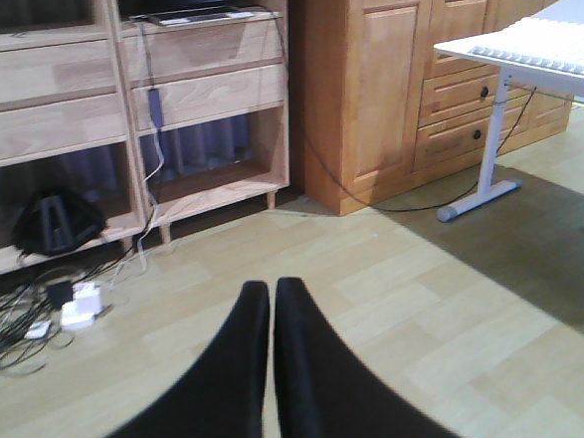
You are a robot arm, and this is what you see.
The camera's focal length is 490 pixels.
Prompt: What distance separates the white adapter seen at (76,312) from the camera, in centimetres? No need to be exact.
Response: 148

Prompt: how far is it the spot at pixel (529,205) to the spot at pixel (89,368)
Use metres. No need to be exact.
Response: 1.73

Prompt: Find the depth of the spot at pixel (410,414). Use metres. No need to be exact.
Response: 0.07

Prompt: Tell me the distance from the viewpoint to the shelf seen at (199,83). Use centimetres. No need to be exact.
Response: 158

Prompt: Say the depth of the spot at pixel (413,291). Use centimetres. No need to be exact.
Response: 159

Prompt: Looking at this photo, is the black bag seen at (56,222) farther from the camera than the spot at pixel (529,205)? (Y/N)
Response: N

